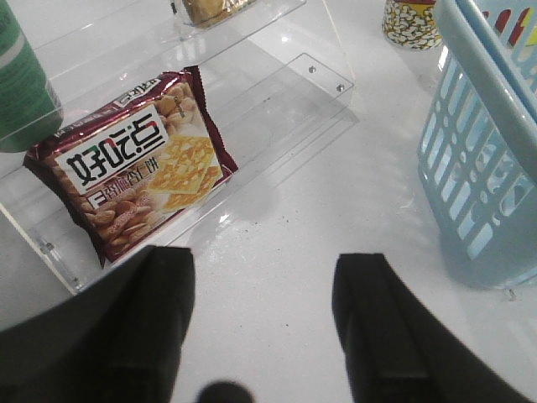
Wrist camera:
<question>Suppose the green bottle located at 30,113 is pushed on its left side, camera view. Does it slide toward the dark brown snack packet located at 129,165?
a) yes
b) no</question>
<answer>a</answer>
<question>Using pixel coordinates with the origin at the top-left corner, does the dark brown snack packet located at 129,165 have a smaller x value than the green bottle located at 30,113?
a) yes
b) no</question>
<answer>b</answer>
